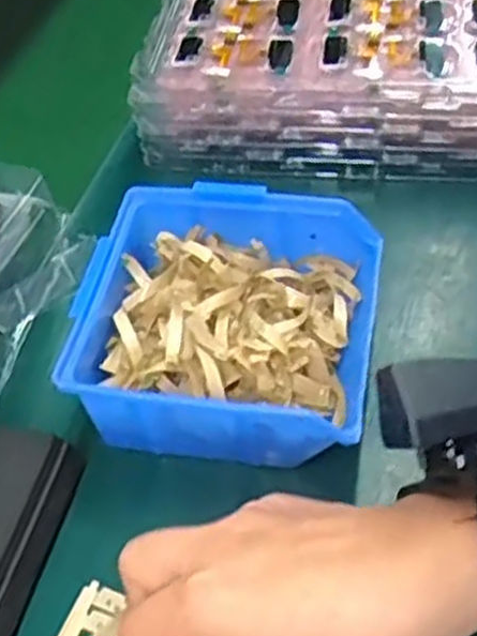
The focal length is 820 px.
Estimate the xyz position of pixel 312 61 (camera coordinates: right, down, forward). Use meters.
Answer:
(0.046, -0.159, 0.496)

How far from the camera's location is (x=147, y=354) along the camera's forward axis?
39.1 centimetres

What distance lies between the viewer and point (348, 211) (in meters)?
0.408

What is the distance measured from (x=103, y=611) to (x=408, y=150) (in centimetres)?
30.4

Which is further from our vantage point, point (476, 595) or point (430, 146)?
point (430, 146)

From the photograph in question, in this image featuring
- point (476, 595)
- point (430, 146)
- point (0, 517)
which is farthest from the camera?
point (430, 146)

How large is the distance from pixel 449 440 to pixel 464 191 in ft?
0.893

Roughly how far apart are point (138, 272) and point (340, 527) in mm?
170

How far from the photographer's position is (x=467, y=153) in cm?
48.5

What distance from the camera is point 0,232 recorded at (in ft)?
1.477

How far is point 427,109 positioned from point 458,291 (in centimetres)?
11.0

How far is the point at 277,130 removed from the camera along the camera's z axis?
491mm

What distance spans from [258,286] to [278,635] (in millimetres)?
181

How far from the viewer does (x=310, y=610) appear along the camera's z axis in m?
0.270

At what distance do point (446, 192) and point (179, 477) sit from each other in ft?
0.804

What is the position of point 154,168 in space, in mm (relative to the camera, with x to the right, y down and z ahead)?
(-54, -97, 531)

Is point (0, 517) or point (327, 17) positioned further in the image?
point (327, 17)

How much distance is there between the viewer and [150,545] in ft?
1.058

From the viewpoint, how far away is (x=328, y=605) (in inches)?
10.61

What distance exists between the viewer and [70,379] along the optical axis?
36.5cm

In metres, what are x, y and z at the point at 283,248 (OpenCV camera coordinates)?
(0.024, -0.037, 0.437)

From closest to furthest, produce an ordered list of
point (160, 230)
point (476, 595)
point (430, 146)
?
point (476, 595)
point (160, 230)
point (430, 146)
